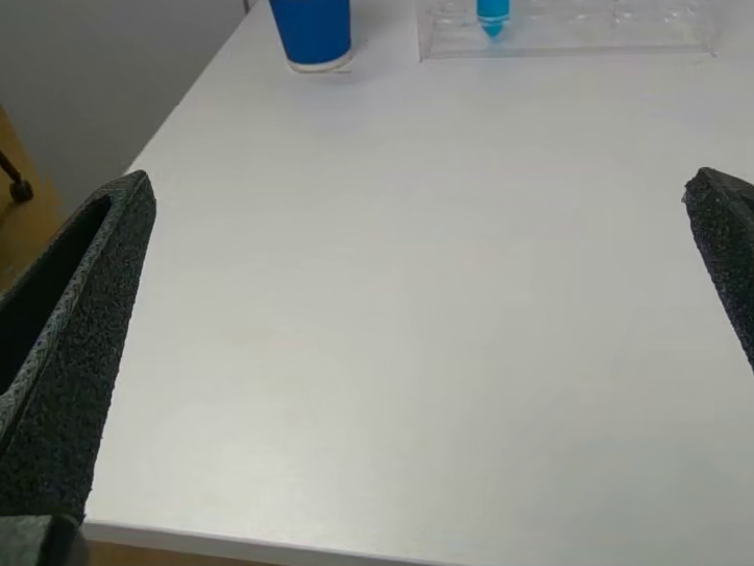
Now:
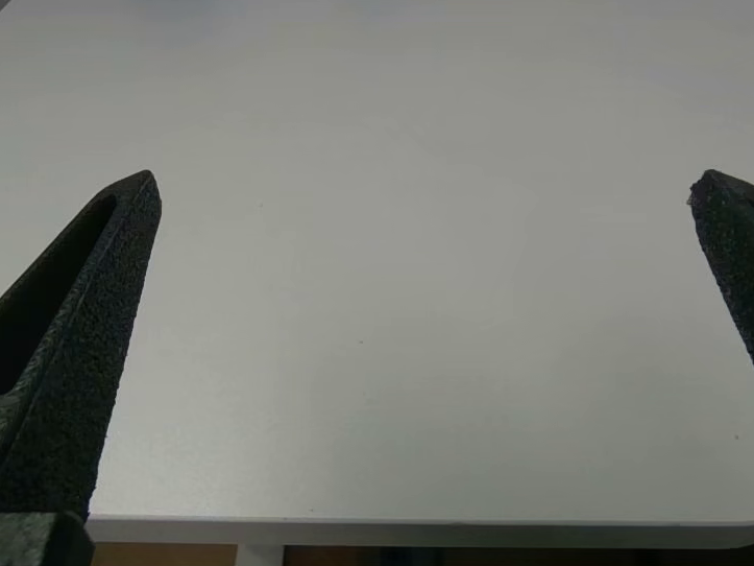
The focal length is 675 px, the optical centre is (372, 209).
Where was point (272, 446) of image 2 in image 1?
[413, 497]
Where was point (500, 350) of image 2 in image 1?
[611, 428]
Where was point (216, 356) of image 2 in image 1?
[367, 416]
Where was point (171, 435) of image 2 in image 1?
[332, 481]
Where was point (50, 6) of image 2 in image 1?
[222, 94]
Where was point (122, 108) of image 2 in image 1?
[285, 190]
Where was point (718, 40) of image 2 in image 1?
out of view
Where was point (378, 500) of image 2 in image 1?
[501, 552]
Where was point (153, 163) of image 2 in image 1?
[312, 242]
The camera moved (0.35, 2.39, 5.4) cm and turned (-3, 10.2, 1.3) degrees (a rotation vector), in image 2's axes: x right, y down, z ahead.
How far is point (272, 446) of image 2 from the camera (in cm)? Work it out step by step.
In image 1: (413, 497)
Lens distortion: small
Without the rotation = (413, 497) rotated by (3, -10.2, -1.3) degrees = (299, 458)
Disparity in x = 299 - 272 = 27 px
Pixels from centre = 299 - 372 = -73 px
Depth = (focal length * move right - pixels from centre * move ahead) / disparity = (675 * 0.35 - (-73) * 5.4) / 27 = (236.25 - (-394.2)) / 27 = 630.45 / 27 = 23.4 cm
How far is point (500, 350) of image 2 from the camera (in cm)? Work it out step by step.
In image 1: (611, 428)
Lens distortion: small
Without the rotation = (611, 428) rotated by (3, -10.2, -1.3) degrees = (484, 377)
Disparity in y = 377 - 350 = 27 px
Pixels from centre = 377 - 209 = 168 px
Depth = (focal length * move down - pixels from centre * move ahead) / disparity = (675 * 2.39 - 168 * 5.4) / 27 = (1613.25 - 907.2) / 27 = 706.05 / 27 = 26.1 cm
